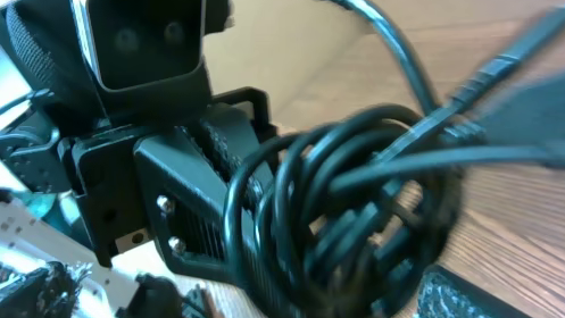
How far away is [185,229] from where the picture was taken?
0.146 metres

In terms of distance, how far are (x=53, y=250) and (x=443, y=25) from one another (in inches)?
33.65

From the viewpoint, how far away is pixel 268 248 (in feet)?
0.350

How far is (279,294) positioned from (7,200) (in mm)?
447

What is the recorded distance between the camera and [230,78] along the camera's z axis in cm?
101.7

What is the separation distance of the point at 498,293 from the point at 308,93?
0.749m

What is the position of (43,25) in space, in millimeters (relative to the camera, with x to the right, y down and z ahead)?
(-110, -62, 160)

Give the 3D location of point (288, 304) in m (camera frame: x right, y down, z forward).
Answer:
(0.001, 0.041, 0.106)

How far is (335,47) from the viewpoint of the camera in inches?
43.35

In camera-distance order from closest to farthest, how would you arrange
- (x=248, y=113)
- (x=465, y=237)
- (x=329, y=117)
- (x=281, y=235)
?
(x=281, y=235) < (x=248, y=113) < (x=465, y=237) < (x=329, y=117)

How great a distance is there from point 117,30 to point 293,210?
85 mm

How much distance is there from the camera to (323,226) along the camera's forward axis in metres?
0.106

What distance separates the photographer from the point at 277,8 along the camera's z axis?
102.0 cm

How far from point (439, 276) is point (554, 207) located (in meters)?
0.402

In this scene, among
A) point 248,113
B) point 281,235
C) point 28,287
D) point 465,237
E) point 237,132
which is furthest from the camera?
point 465,237

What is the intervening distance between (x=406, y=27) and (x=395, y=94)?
290 millimetres

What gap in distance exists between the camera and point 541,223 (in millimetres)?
402

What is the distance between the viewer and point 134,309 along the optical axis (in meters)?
0.451

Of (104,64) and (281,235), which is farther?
(104,64)

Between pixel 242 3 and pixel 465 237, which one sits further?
pixel 242 3

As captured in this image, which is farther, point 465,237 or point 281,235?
point 465,237

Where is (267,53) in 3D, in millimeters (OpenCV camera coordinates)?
(-43, -298, 1038)

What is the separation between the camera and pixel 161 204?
0.140m
